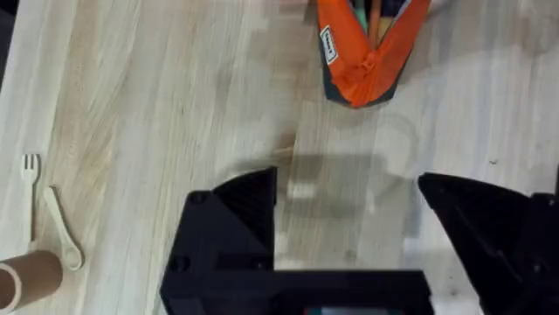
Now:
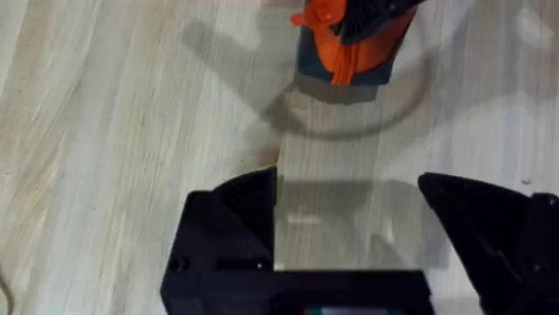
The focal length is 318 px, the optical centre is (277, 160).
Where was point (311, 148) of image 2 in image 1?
[321, 134]
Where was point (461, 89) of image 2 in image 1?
[445, 86]
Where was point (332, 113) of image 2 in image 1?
[339, 105]
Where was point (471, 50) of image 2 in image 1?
[455, 53]
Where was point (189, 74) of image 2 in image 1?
[219, 71]
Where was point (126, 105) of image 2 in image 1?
[167, 97]
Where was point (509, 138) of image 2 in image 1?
[482, 127]
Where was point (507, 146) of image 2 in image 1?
[479, 134]
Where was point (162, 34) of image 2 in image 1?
[195, 35]
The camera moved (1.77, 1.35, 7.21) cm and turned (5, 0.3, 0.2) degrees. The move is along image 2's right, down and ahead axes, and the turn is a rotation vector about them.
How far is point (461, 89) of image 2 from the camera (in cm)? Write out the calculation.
Same point in image 1: (445, 86)
Lens distortion: small
Without the rotation = (445, 86) rotated by (-5, -0.3, -0.2) degrees = (440, 114)
Disparity in y = 114 − 89 = 25 px
Pixels from centre = 114 − 160 = -46 px
Depth = (focal length × move down − pixels from centre × move ahead) / disparity = (318 × 1.35 − (-46) × 7.21) / 25 = (429.3 − (-331.66)) / 25 = 760.96 / 25 = 30.4 cm
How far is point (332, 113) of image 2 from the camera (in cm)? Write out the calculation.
Same point in image 1: (339, 105)
Lens distortion: small
Without the rotation = (339, 105) rotated by (-5, -0.3, -0.2) degrees = (336, 133)
Disparity in y = 133 − 113 = 20 px
Pixels from centre = 133 − 160 = -27 px
Depth = (focal length × move down − pixels from centre × move ahead) / disparity = (318 × 1.35 − (-27) × 7.21) / 20 = (429.3 − (-194.67)) / 20 = 623.97 / 20 = 31.2 cm
